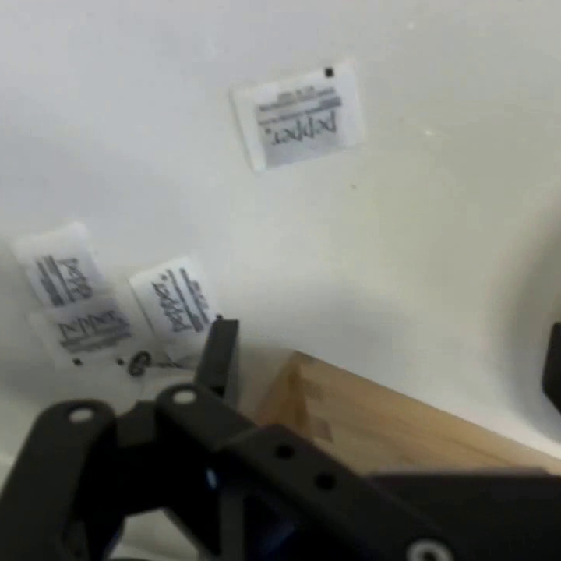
Measure longest side of the lone packet located at column 300, row 116. [inches] Just the number.
1.6

How far does the lone packet located at column 300, row 116 lie from the point of view of this shot? [inches] Just the number.
7.2

Length of the straight line joining the tabletop located at column 467, row 195 and the lone packet located at column 300, row 116? [inches] Just the number.
2.6

Do you know how wide the lone packet located at column 300, row 116 is? [inches] Just the number.
1.0

Give the depth of the wooden tray located at column 397, row 418 relative to the camera. [inches] Just the number.
8.7

